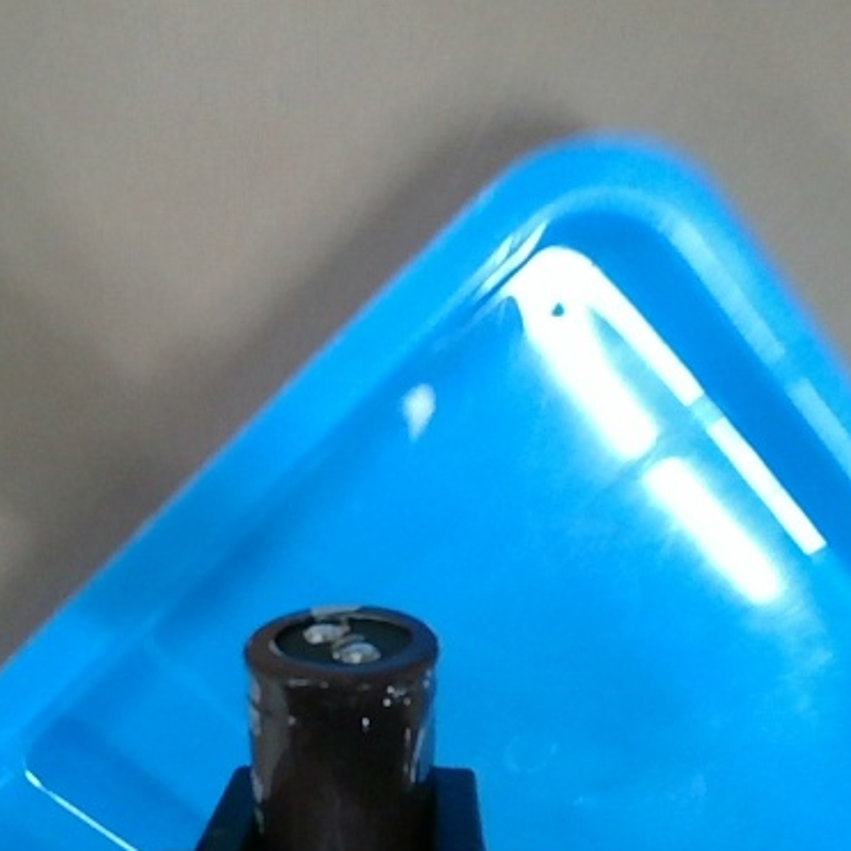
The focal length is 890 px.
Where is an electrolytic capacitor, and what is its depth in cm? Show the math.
Position in the image: (340, 673)
Endpoints: (260, 818), (427, 818)
Size in pixels = 427 − 260 = 167 px
Physical size ≈ 2.6 cm
Distance from the camera = focal length × physical size ÷ size in pixels = 890 × 2.6 ÷ 167 = 13.9 cm
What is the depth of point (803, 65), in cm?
21.4
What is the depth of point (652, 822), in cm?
27.6
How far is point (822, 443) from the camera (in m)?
0.212
